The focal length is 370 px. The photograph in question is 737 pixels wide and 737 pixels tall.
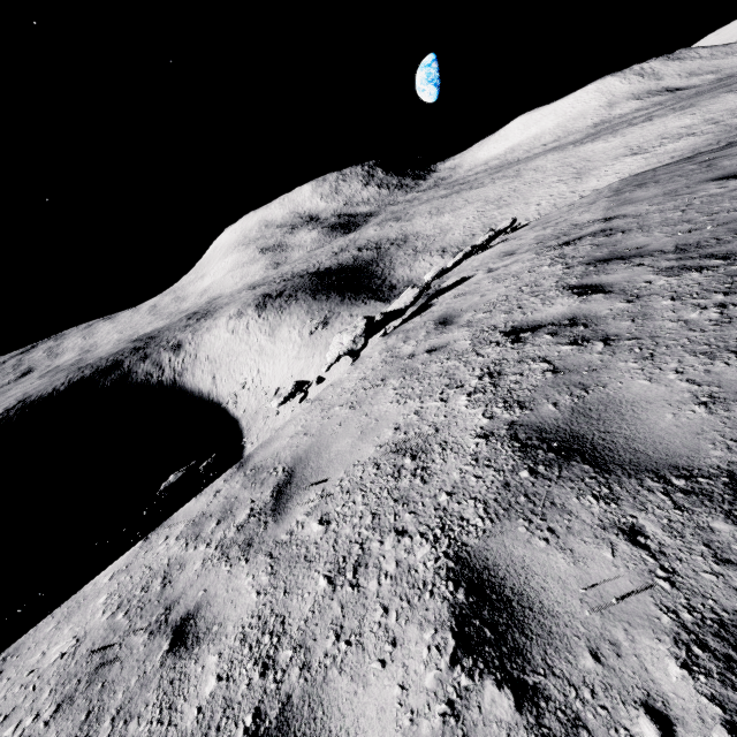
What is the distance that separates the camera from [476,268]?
386 inches

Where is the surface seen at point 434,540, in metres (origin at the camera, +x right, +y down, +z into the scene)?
(0.37, 0.97, 2.07)

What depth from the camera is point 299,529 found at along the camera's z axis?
285 cm

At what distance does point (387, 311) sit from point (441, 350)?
4211 millimetres

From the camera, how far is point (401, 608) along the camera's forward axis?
179cm

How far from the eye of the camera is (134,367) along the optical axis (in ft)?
240

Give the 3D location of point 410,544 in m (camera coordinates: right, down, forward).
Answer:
(0.24, 1.02, 2.14)

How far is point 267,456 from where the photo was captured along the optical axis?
4703 mm

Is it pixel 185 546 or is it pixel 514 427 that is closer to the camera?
pixel 514 427

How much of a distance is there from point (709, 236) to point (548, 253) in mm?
2760

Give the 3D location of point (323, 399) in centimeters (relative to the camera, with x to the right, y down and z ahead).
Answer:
(-72, 49, 586)

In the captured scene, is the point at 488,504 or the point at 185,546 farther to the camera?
the point at 185,546

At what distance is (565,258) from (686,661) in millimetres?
6090

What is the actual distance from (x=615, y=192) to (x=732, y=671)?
11.8 meters

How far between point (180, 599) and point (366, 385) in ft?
10.8

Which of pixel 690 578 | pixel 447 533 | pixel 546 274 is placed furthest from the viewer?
pixel 546 274

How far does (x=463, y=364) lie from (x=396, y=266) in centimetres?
7793

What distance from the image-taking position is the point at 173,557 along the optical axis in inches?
135

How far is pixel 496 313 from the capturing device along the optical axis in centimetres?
532

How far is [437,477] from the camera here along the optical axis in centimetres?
258

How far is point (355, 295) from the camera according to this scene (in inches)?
2707

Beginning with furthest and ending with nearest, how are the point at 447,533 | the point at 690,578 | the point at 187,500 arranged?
the point at 187,500, the point at 447,533, the point at 690,578

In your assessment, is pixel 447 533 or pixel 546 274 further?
pixel 546 274
